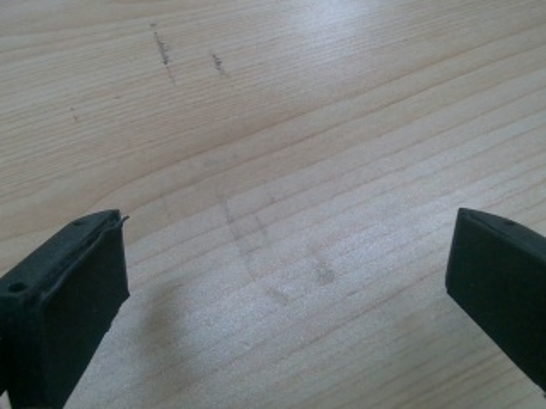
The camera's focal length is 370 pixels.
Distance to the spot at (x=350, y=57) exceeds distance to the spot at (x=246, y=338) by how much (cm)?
approx. 6cm
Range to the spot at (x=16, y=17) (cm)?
approx. 17cm
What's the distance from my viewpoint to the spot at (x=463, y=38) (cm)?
approx. 17cm
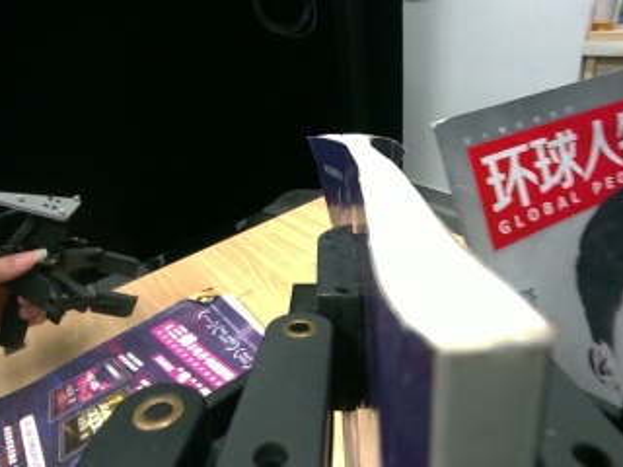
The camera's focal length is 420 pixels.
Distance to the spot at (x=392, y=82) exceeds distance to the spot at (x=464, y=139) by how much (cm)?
approx. 136cm
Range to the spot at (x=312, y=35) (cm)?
approx. 163cm
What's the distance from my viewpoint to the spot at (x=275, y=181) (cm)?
approx. 186cm
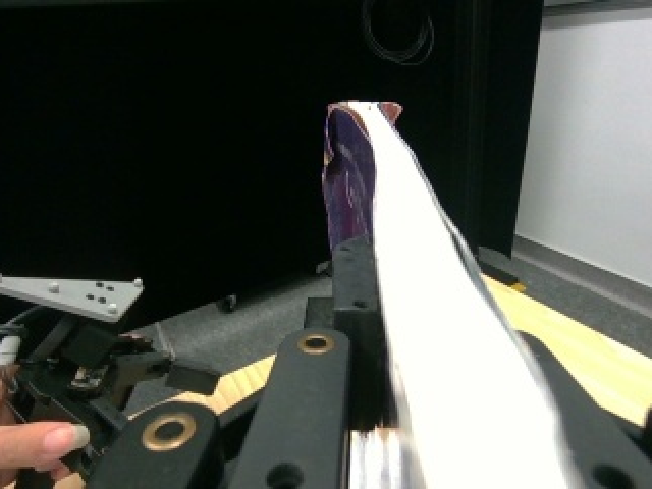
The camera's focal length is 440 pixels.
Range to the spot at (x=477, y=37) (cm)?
approx. 132cm
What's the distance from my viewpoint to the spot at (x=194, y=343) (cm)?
approx. 152cm
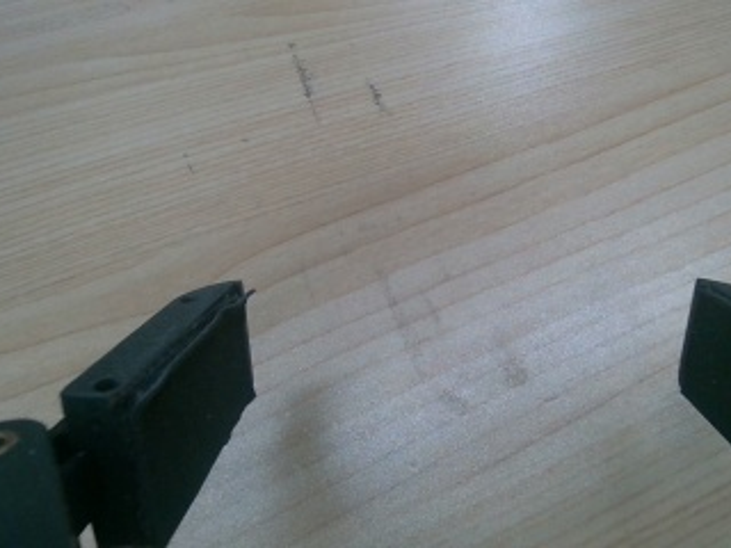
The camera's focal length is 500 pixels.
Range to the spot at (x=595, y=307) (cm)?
approx. 12cm
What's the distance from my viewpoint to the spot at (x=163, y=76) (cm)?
approx. 18cm
